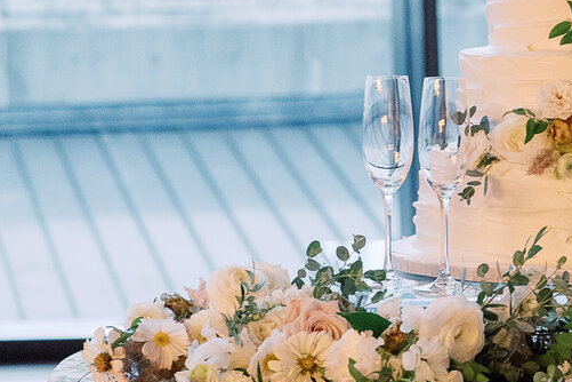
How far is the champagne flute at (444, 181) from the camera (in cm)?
262.7
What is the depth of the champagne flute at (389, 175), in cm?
249.2
